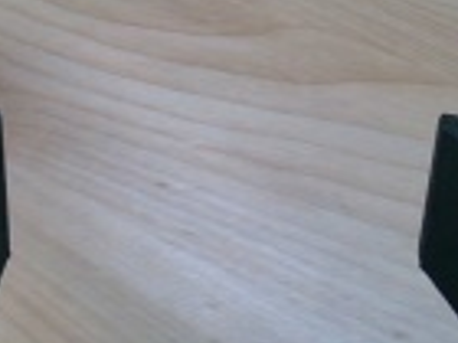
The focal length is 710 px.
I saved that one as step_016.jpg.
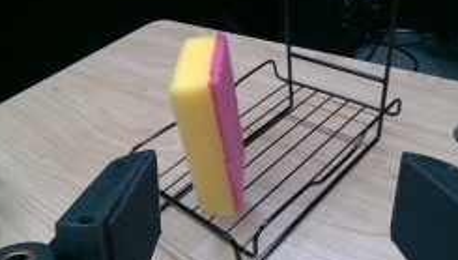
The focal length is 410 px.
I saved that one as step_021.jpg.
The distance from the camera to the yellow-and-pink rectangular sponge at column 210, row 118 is 23.9 cm.
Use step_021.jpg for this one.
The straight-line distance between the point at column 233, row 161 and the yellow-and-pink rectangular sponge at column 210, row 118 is 3.8 cm.
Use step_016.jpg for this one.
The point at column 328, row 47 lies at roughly 21.6 cm from the camera.
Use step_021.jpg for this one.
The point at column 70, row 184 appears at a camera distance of 40.6 cm.
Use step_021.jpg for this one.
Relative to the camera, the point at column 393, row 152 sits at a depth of 36.6 cm.
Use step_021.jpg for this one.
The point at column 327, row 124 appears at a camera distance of 41.8 cm.
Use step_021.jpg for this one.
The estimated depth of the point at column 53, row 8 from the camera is 108.6 cm.
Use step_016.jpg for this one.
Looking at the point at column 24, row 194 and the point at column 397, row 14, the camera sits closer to the point at column 24, row 194.
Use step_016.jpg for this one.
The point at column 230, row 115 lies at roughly 20.2 cm from the camera.
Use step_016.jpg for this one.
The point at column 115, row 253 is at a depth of 17.7 cm.
